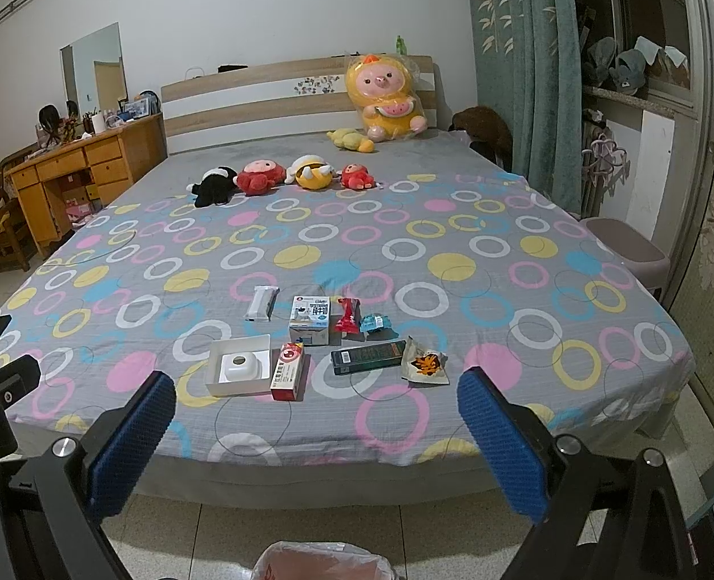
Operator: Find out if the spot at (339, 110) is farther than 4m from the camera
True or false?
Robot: False
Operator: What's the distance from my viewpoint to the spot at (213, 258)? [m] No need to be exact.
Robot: 0.83
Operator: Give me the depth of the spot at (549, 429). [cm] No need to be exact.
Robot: 43
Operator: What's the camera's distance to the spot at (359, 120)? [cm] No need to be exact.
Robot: 199
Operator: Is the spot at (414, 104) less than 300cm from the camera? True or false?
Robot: True
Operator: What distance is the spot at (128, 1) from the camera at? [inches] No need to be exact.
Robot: 55
